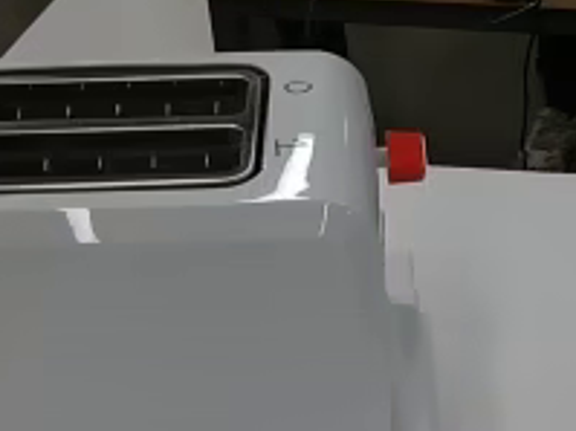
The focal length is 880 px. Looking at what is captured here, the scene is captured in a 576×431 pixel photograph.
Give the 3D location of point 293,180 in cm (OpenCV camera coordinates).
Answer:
(0.2, -1.5, 37.4)

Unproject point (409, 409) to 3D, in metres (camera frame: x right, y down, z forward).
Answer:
(0.069, 0.111, 0.495)

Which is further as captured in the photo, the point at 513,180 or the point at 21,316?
the point at 513,180

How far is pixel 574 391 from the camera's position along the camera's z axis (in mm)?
560

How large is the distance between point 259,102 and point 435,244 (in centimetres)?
30.0

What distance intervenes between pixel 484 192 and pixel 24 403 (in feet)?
1.411

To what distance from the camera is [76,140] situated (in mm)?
417

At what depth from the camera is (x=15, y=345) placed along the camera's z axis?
0.404 m

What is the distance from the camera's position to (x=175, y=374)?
0.413m

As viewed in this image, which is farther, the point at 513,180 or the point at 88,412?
the point at 513,180

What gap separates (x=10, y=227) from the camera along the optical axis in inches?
14.57

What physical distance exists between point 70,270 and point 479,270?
36.3 centimetres

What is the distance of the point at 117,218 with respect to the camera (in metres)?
0.367

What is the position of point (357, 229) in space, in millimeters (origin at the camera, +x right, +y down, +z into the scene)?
(29, 6, 370)

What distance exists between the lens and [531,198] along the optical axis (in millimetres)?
715

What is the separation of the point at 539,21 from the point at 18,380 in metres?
0.789

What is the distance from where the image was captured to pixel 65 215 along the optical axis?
36.8cm

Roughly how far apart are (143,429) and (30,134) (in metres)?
0.153

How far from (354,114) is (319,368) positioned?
122 mm

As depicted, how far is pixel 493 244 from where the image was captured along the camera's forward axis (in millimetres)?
675
